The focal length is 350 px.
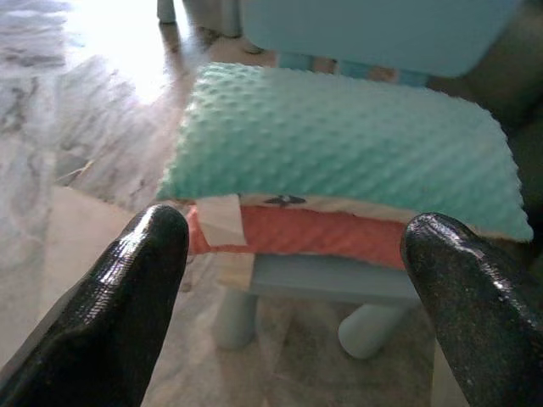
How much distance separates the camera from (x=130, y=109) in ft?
3.47

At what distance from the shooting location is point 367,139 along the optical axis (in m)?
0.38

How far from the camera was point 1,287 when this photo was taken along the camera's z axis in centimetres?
71.7

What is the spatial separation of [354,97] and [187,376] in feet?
1.89

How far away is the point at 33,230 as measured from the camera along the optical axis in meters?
0.80

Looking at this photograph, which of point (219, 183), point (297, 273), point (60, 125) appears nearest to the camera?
point (219, 183)

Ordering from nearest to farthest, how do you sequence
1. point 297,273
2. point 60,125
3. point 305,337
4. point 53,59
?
point 297,273 < point 305,337 < point 60,125 < point 53,59

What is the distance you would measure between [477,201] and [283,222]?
8.86 inches

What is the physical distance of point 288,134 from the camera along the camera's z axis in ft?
1.25

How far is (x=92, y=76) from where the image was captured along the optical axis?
3.694 feet

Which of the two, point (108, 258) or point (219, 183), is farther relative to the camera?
point (219, 183)

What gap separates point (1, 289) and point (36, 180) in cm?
28.8

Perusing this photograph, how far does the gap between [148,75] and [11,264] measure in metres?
0.72

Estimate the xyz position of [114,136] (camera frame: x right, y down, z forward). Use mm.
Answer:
(-457, -193, 986)

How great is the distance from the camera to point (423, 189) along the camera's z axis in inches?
15.15

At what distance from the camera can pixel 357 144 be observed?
1.254 feet

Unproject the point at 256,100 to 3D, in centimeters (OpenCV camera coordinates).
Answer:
(-2.1, -12.1, 40.5)

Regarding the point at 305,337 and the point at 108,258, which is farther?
the point at 305,337

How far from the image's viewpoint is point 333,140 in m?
0.38

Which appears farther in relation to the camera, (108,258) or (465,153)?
(465,153)

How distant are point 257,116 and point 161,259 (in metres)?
0.33

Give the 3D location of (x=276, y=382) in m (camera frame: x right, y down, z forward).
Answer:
(0.004, 0.349, 0.666)

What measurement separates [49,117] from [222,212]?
2.922 feet
